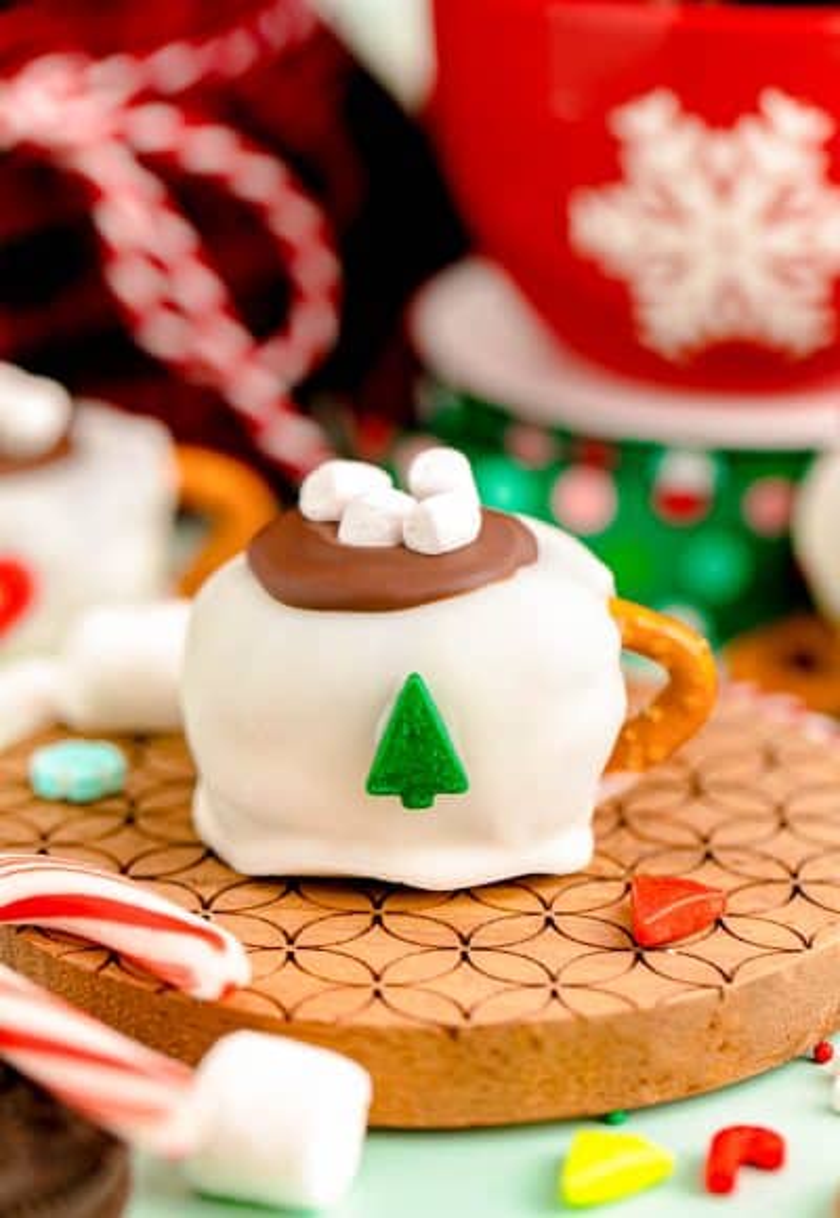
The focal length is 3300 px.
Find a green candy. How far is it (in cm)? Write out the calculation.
Location: (416, 752)
Endpoints: (412, 673), (418, 809)
Span in pixels = √((418 − 412)² + (809 − 673)²) = 136 px
Actual span ≈ 1.1 cm
Distance = focal length × actual span / span in pixels = 3300 × 1.1 / 136 = 26.7 cm
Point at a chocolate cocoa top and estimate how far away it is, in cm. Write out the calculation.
Location: (381, 570)
Endpoints: (253, 570), (536, 559)
Span in pixels = √((536 − 253)² + (570 − 559)²) = 283 px
Actual span ≈ 2.4 cm
Distance = focal length × actual span / span in pixels = 3300 × 2.4 / 283 = 28.0 cm
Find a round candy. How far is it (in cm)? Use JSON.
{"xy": [78, 771], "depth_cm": 30.5}
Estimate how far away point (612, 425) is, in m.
0.365
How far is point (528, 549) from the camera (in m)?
0.292
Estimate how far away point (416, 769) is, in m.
0.277
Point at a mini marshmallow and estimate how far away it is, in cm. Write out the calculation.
Location: (276, 1122)
Endpoints: (187, 1107), (364, 1137)
Span in pixels = √((364 − 187)² + (1137 − 1107)²) = 180 px
Actual span ≈ 1.4 cm
Distance = focal length × actual span / span in pixels = 3300 × 1.4 / 180 = 25.7 cm
